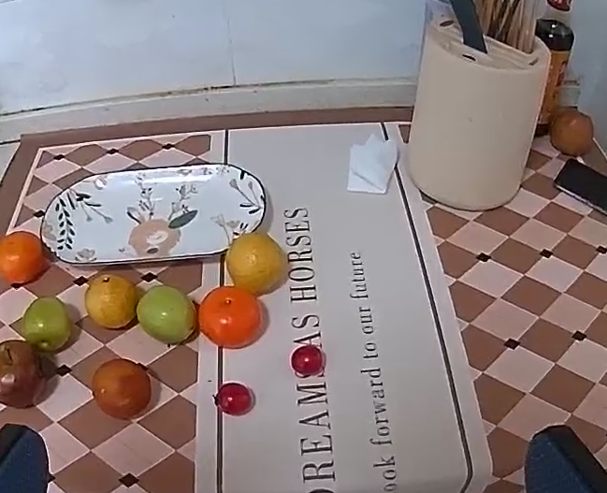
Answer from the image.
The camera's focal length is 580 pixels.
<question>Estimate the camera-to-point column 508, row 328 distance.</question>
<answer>It's roughly 58.4 centimeters from the lens.</answer>
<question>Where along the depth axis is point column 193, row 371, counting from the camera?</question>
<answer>About 55.3 centimeters.</answer>
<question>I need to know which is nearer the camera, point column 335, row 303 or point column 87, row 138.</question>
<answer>It's point column 335, row 303.</answer>
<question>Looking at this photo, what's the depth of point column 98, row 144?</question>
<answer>Maybe 80.4 centimeters.</answer>
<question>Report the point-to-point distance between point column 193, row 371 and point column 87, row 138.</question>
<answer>I'd say 44.4 centimeters.</answer>
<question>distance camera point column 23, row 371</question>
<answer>About 49.3 centimeters from the camera.</answer>
